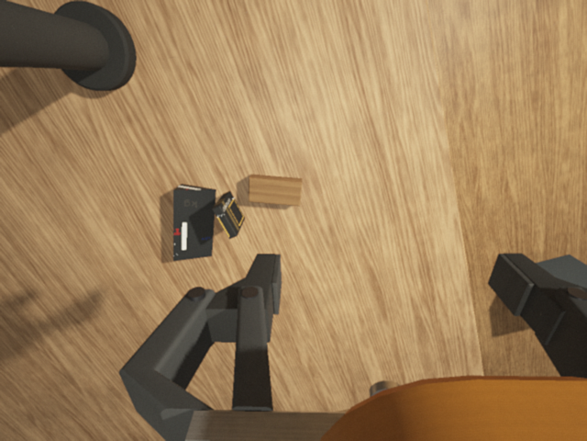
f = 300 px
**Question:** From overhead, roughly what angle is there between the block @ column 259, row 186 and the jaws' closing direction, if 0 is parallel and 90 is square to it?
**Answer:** around 5°

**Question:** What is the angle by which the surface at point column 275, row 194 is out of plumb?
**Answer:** around 90°

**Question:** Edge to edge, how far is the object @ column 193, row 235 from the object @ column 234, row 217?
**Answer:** around 1.0 cm

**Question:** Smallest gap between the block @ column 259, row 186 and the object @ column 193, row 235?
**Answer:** around 4.9 cm

